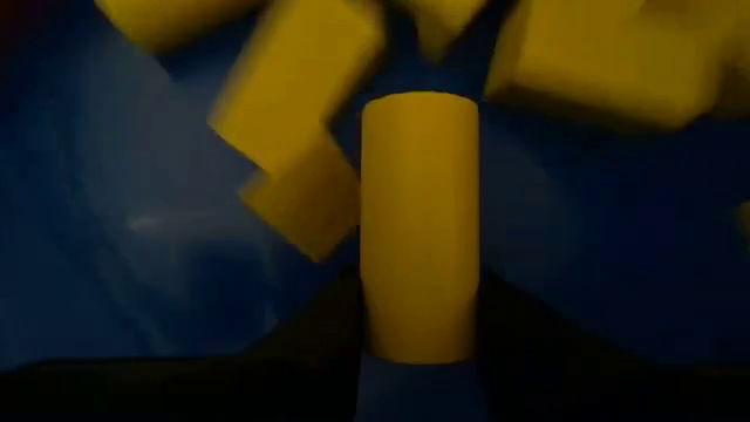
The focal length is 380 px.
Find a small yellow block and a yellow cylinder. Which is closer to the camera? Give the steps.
Small yellow block: pixel (302, 198), depth ~ 12.7 cm
Yellow cylinder: pixel (420, 124), depth ~ 8.2 cm
Comparison: 8.2 < 12.7
Closer to the camera: yellow cylinder
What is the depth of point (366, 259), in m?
0.09
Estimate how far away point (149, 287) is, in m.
0.12
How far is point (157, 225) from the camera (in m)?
0.13
